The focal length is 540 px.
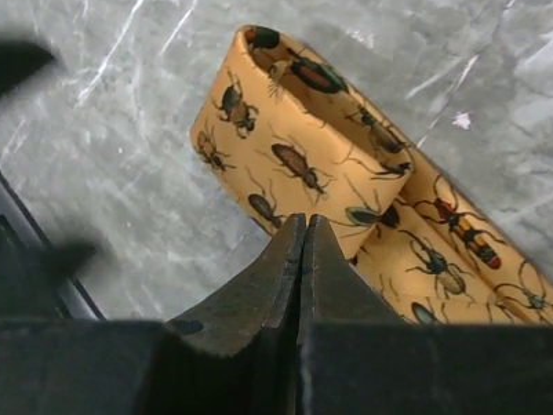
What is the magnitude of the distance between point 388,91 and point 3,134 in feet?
1.098

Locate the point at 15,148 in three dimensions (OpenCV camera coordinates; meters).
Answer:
(-0.191, -0.044, 0.412)

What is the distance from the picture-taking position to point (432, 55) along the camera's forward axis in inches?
7.11

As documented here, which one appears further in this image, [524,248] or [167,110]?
[167,110]

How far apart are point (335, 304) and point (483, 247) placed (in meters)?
0.110

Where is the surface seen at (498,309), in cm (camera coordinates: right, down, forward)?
(7.4, 3.4, 17.8)

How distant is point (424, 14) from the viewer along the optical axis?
0.179m

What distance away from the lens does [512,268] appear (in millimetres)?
173

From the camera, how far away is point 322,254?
11.1 centimetres

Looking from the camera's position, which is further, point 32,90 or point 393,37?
point 32,90

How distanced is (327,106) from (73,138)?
225 millimetres

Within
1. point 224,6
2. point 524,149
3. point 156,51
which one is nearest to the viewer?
point 524,149

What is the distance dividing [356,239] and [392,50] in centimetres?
7.0

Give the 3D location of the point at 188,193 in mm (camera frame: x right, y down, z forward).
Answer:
(-45, -8, 288)

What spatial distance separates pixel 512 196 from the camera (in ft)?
0.569

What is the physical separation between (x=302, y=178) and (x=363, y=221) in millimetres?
25

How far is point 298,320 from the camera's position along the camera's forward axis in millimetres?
84

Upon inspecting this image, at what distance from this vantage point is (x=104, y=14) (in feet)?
0.993

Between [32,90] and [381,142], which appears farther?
[32,90]

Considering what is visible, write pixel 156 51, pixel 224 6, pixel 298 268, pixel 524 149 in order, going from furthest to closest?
pixel 156 51 > pixel 224 6 > pixel 524 149 > pixel 298 268

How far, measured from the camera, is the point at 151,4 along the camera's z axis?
274 millimetres

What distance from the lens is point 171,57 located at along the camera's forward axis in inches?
10.72

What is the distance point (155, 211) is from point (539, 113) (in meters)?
0.214
